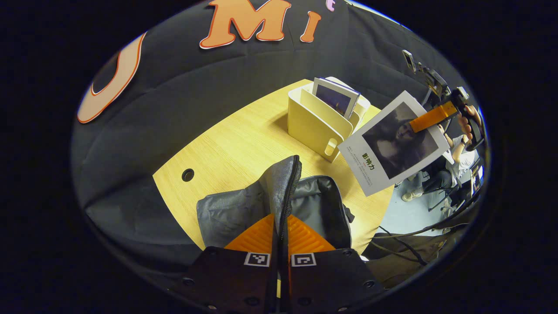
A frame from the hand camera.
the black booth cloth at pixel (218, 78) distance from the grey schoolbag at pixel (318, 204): 599 millimeters
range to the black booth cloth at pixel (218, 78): 402 millimeters
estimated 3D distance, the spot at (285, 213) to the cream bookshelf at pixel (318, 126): 359 millimeters
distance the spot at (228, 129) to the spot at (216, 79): 261 millimeters
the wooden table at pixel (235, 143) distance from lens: 537 millimeters
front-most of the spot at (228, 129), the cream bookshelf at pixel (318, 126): the cream bookshelf at pixel (318, 126)
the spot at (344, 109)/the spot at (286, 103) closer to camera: the spot at (344, 109)
